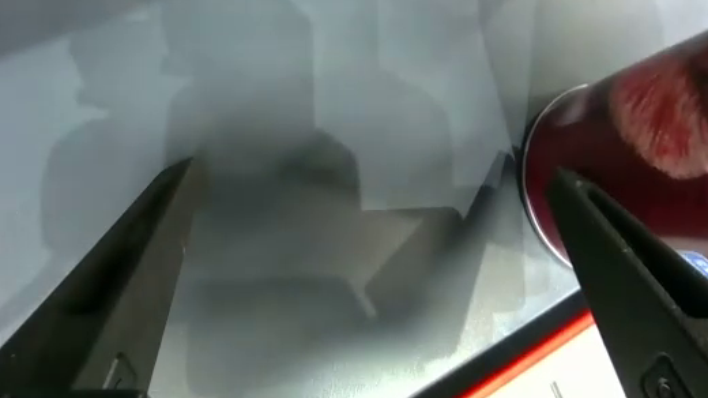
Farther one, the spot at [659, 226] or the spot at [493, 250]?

the spot at [493, 250]

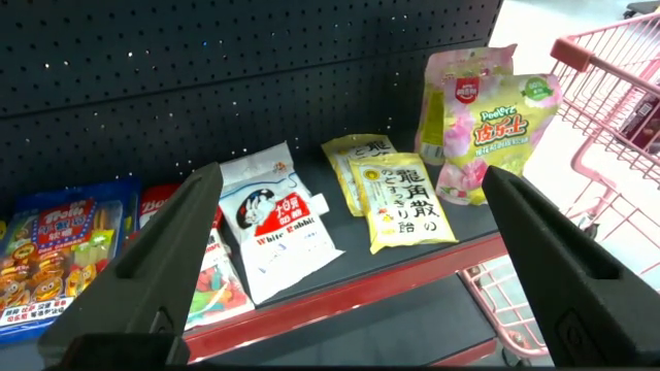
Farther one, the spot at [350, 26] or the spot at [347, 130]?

the spot at [347, 130]

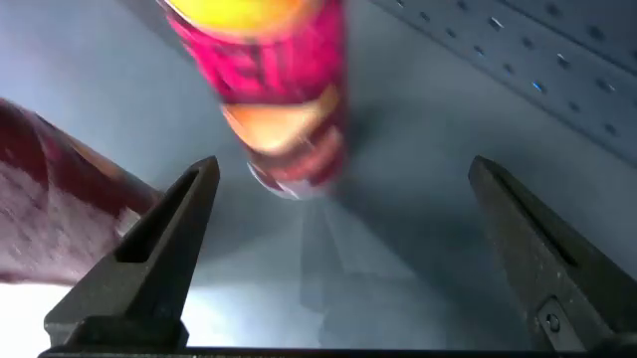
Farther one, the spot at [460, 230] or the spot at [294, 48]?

the spot at [460, 230]

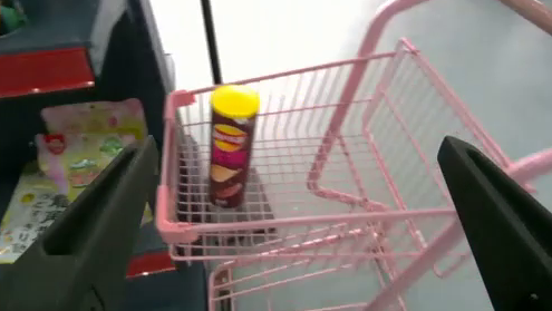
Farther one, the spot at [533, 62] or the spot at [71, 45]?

the spot at [533, 62]

